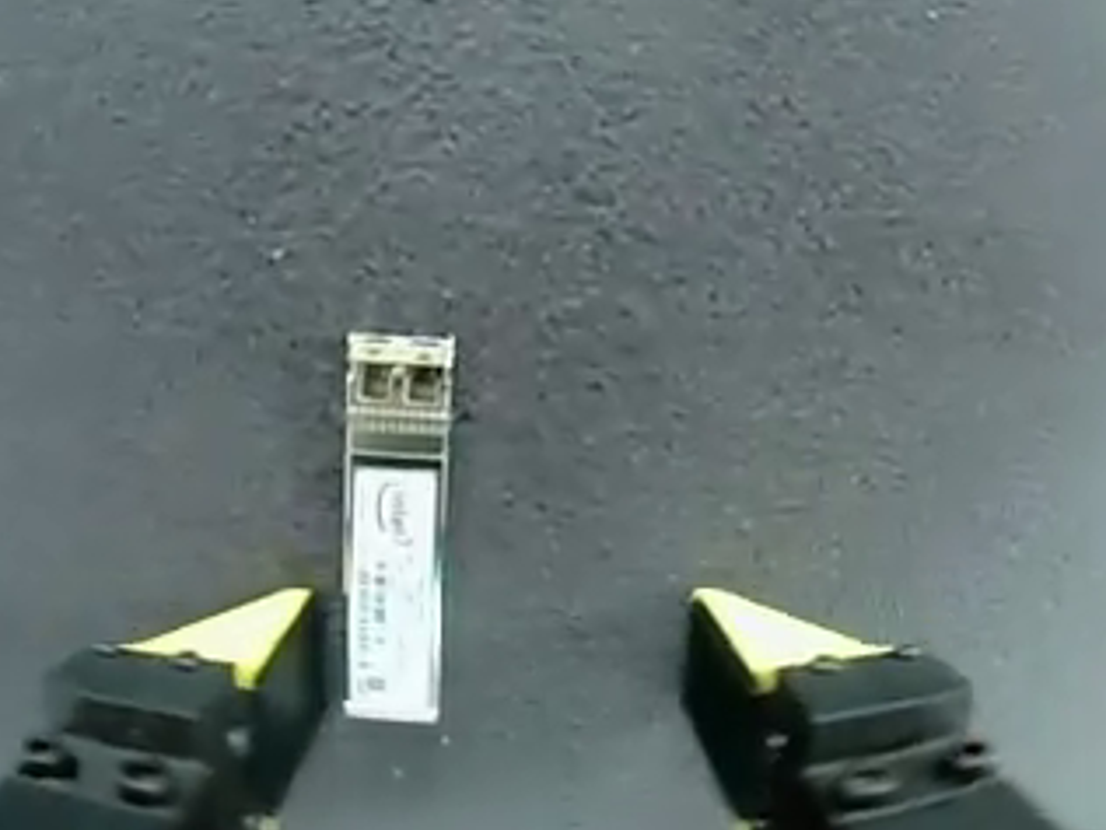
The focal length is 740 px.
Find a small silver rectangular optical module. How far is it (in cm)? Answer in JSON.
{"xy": [393, 376], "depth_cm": 9.5}
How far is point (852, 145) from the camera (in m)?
0.105
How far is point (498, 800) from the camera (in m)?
0.098
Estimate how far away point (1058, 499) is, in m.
0.105
